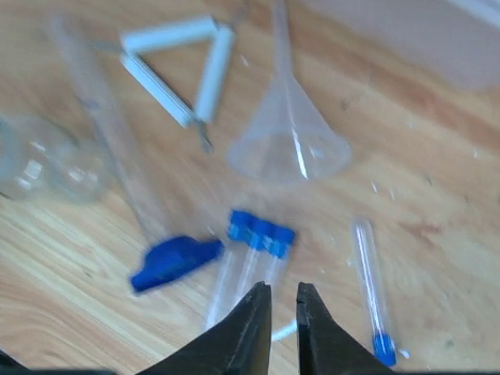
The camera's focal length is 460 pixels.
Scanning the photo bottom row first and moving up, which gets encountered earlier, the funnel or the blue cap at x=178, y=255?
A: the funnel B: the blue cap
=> B: the blue cap
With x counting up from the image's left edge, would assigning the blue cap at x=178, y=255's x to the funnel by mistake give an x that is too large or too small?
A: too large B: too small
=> B: too small
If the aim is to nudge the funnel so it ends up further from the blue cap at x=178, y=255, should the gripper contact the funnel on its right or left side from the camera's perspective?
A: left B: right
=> A: left
